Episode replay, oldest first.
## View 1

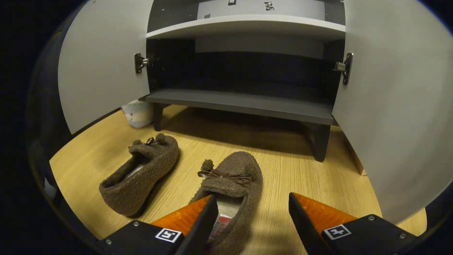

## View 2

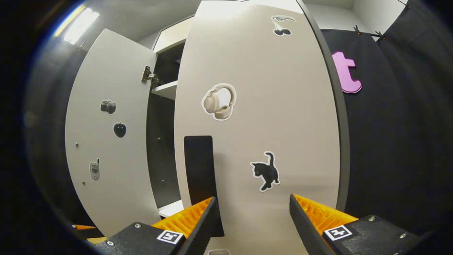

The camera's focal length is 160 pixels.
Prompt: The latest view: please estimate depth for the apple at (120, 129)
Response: About 30.9 centimeters.

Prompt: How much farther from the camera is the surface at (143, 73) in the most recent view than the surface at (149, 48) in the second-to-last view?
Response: 5.1 centimeters.

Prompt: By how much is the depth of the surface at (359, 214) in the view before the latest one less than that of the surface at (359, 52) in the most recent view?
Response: 29.8 centimeters.

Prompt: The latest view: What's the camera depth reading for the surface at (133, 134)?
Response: About 35.1 centimeters.

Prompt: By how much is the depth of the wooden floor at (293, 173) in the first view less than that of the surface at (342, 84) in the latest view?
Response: 22.1 centimeters.

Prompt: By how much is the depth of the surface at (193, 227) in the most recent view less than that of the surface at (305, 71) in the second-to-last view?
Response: 33.5 centimeters.

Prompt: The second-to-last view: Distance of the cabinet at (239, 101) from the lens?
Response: About 31.4 centimeters.

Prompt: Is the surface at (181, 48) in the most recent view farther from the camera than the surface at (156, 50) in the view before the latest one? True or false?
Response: True.

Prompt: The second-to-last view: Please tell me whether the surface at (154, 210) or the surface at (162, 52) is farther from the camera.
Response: The surface at (162, 52).

